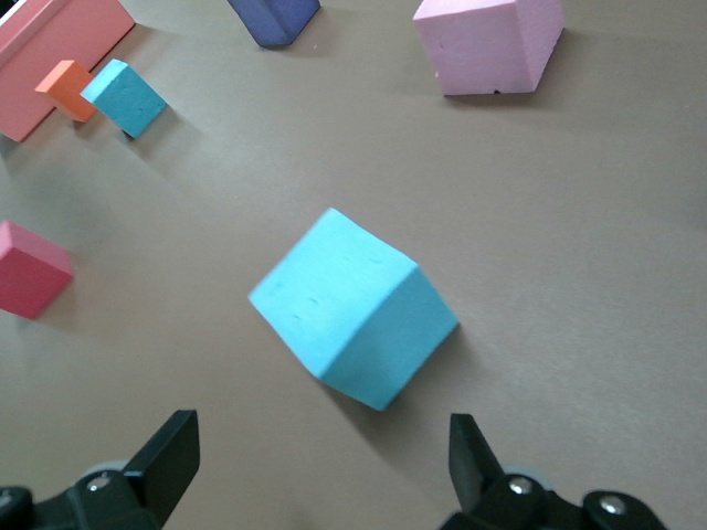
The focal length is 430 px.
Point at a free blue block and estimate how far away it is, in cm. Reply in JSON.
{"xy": [347, 300], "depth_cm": 17.8}
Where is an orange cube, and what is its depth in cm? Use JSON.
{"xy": [64, 83], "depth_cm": 62.2}
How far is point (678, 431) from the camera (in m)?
0.157
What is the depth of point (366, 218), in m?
0.284
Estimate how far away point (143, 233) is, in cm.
41.0
